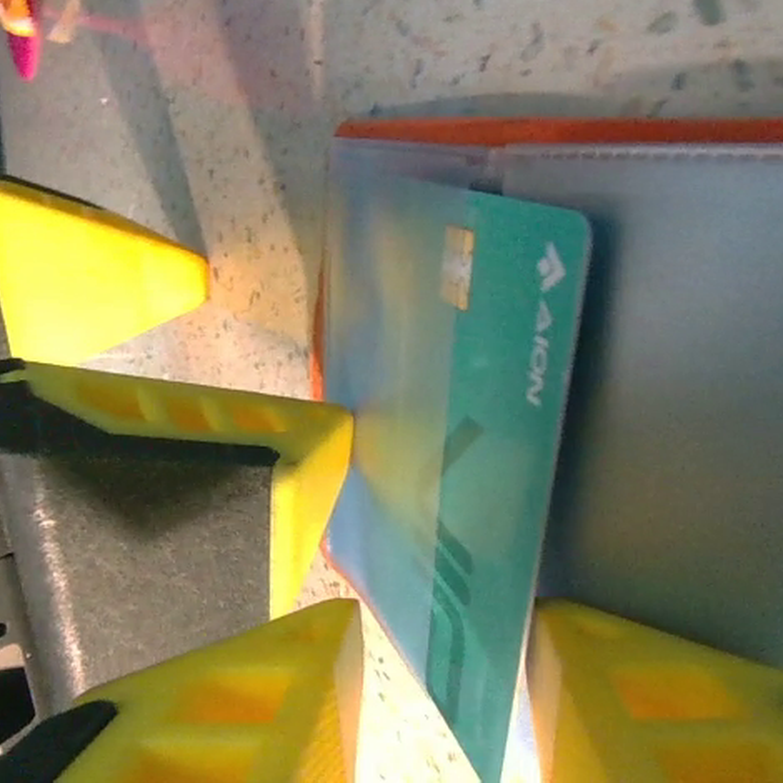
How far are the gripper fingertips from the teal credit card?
2 inches.

